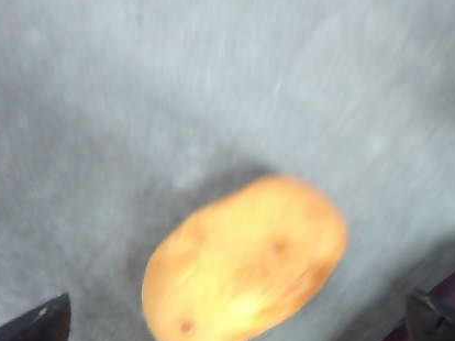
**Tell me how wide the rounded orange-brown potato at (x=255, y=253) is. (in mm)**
To fit around the rounded orange-brown potato at (x=255, y=253), the fingers should spread 58 mm.

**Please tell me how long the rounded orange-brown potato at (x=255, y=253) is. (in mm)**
The longest measurement of the rounded orange-brown potato at (x=255, y=253) is around 94 mm.

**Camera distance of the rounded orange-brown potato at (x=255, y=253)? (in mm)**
From where the picture was taken, the rounded orange-brown potato at (x=255, y=253) is about 202 mm away.

